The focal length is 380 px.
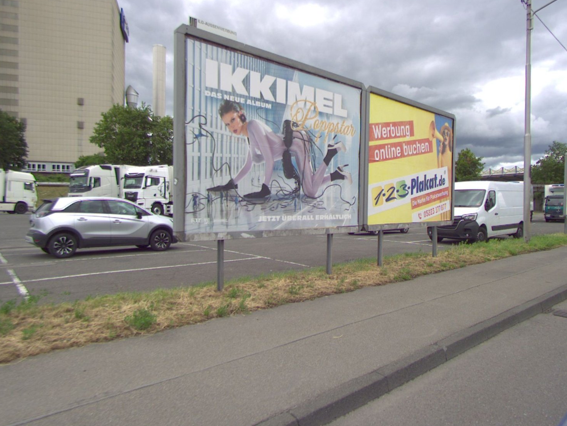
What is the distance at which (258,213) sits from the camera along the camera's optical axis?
5.89 metres

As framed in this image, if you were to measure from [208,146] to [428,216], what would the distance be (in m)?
5.99

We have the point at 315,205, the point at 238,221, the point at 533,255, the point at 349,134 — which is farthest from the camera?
the point at 533,255

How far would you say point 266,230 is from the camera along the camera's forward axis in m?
5.95

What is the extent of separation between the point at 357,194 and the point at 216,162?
3.08 m

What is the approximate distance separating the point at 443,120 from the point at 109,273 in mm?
8340

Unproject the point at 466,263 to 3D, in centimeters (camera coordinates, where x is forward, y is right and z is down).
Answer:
(883, 422, 111)

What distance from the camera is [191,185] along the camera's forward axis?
5168 millimetres

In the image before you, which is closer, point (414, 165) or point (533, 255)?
point (414, 165)

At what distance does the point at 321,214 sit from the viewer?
22.1ft

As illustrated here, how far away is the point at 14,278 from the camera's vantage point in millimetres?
7141

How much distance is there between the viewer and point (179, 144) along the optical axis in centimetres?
499

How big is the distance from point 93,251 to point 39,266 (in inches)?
119

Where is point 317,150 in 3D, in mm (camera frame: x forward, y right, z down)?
(6642, 601, -1045)

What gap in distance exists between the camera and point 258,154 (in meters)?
5.85

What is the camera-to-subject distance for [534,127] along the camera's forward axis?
42.1 feet

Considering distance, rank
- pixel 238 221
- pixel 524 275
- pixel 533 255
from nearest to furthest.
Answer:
pixel 238 221 < pixel 524 275 < pixel 533 255

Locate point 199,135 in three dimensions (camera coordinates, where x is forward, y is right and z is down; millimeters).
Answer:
(5166, -1138, -1011)

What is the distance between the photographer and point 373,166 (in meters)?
7.66

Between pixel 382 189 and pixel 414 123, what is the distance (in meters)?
1.86

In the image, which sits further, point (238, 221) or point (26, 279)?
point (26, 279)

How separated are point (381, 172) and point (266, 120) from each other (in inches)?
119
